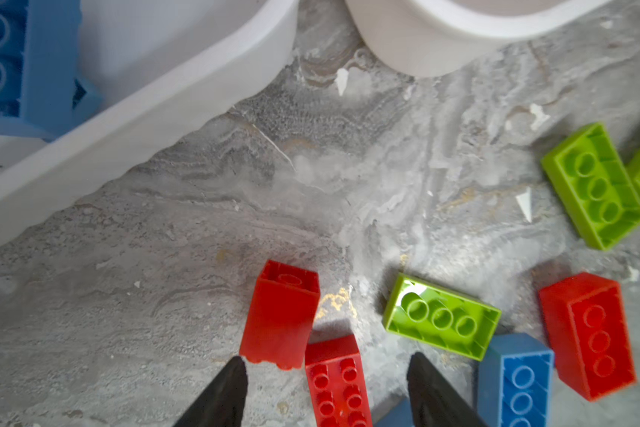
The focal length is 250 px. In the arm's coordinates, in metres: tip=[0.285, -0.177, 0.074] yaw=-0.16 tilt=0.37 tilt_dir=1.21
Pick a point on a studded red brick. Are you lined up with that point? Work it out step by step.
Studded red brick: at (337, 390)
Where the gripper would land: (319, 300)
Gap right in the picture: about 0.009 m
Gap up in the picture: about -0.044 m
Picture right, in the arm's axes = (cos(yaw), sin(yaw)) = (cos(-0.16), sin(-0.16)) = (0.987, -0.159)
Picture up, in the arm's axes = (-sin(yaw), cos(yaw)) = (0.159, 0.987)
Move = gap right * picture right + gap up * picture up = 0.009 * (0.987, -0.159) + (-0.044) * (0.159, 0.987) = (0.002, -0.045) m
Goal = tip + move = (0.285, -0.177) + (0.002, -0.045) = (0.287, -0.222) m
Length of the move = sqrt(0.002^2 + (-0.045)^2) = 0.045 m
Lined up (within 0.02 m)? 0.045 >= 0.02, so no
